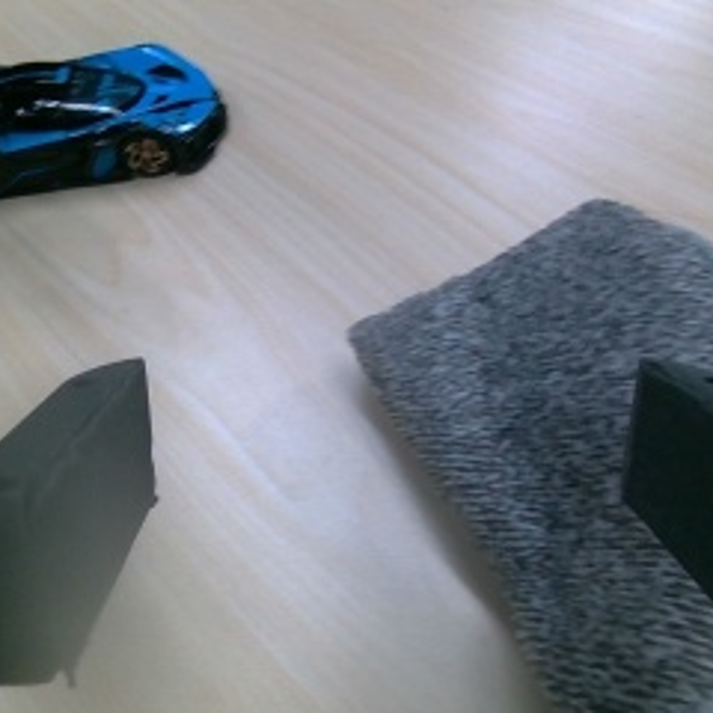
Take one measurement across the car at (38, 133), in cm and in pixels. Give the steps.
Physical size ≈ 5.6 cm
Opposite edges: (35, 63), (41, 187)
Size in pixels = √((41 - 35)² + (187 - 63)²) = 124 px
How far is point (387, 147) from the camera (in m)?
0.279
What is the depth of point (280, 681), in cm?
16.3
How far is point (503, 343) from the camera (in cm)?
18.2
